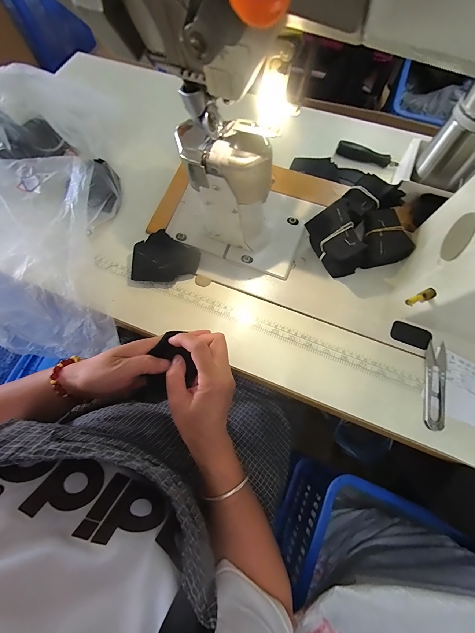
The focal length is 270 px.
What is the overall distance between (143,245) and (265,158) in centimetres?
23.3

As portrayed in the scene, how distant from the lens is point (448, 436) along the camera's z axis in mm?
334

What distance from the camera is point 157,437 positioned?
40.5 cm

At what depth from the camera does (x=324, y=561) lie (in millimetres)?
591

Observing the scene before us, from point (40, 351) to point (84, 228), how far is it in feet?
0.75

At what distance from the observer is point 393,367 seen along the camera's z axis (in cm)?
36.8

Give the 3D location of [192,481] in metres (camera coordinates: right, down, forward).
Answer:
(-0.057, 0.209, 0.344)

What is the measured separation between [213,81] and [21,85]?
1.397ft

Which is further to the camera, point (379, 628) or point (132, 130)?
point (132, 130)

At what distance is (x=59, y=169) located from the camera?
42.3 centimetres

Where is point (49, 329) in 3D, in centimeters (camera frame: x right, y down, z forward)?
(-30.7, 2.1, 44.4)

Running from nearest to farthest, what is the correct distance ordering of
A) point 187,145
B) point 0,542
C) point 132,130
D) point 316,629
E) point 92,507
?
point 0,542, point 92,507, point 187,145, point 316,629, point 132,130

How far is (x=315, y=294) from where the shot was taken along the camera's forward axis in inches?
16.11

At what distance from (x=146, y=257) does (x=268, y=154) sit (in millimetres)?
228

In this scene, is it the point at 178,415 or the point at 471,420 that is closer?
the point at 178,415

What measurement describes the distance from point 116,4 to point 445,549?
83.3 centimetres

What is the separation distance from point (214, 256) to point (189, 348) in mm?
197

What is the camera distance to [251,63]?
6.18 inches

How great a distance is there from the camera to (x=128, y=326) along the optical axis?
41.0 cm

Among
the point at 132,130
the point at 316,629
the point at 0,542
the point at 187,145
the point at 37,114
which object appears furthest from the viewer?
the point at 132,130

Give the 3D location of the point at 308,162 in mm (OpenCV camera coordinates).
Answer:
(132, -290, 509)

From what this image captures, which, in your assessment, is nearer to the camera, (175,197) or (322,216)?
(322,216)

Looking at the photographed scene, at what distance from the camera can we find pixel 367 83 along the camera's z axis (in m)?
0.98
